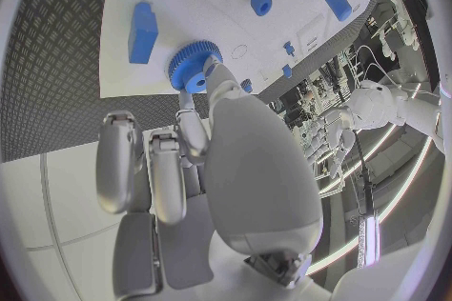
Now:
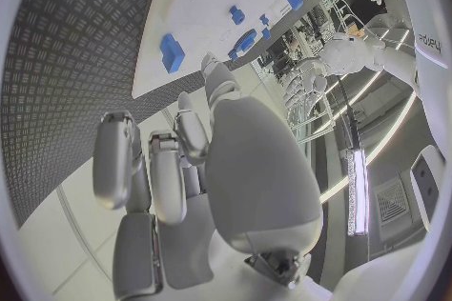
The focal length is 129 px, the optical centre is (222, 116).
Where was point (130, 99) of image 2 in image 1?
[99, 99]
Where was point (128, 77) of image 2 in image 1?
[91, 62]
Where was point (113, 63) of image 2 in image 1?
[68, 28]
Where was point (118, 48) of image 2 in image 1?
[73, 4]
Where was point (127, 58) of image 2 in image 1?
[86, 28]
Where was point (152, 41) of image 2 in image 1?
[117, 6]
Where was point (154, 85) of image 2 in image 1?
[131, 90]
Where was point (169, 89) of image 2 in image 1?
[158, 106]
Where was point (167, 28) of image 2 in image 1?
out of view
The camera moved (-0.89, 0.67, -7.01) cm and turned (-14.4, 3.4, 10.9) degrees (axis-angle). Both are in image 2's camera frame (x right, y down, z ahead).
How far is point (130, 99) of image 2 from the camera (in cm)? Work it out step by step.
In image 1: (99, 99)
Lens distortion: too large to triangulate
Estimated depth ≈ 16.3 cm
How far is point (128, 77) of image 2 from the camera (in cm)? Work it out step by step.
In image 1: (91, 62)
Lens distortion: too large to triangulate
Estimated depth ≈ 12.5 cm
